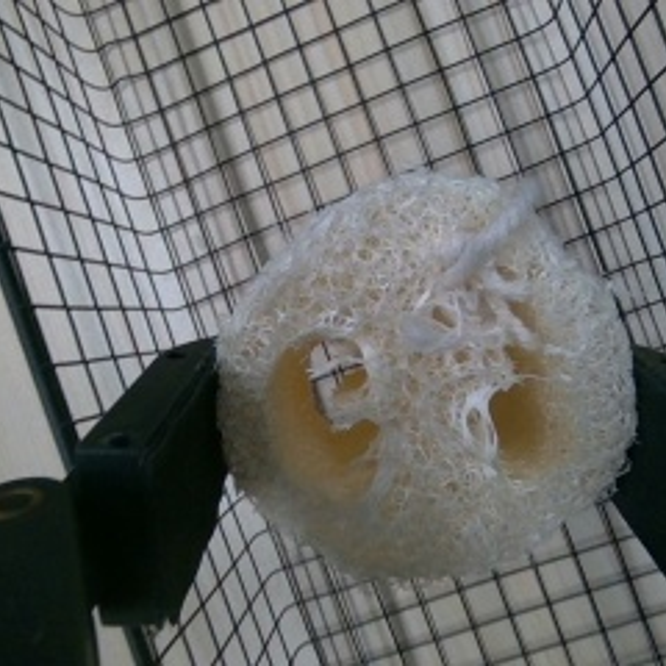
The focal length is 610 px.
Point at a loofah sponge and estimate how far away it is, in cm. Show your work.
Position in the image: (425, 412)
Edges: (263, 511), (576, 264)
Apparent span = √((576 − 263)² + (511 − 264)²) = 399 px
Physical span ≈ 5.6 cm
Distance = focal length × physical span / apparent span = 610 × 5.6 / 399 = 8.6 cm
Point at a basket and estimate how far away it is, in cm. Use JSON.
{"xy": [165, 123], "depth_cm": 20.2}
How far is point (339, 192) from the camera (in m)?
0.20
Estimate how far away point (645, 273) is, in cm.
18.5
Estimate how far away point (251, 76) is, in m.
0.20
